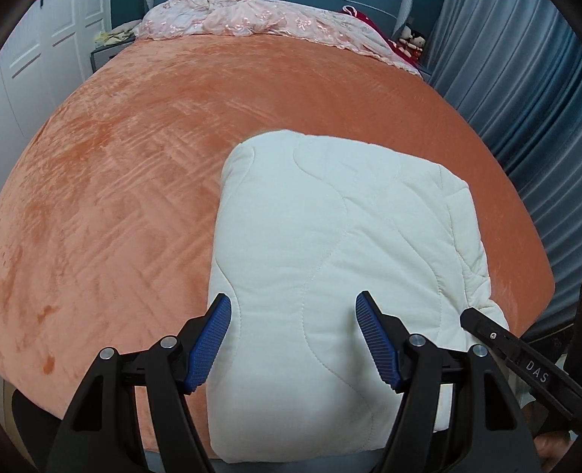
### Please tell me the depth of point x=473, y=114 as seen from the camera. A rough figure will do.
111 centimeters

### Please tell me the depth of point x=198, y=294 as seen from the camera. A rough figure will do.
24 centimeters

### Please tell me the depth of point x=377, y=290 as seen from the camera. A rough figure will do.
16 centimeters

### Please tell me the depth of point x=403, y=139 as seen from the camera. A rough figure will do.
52 centimeters

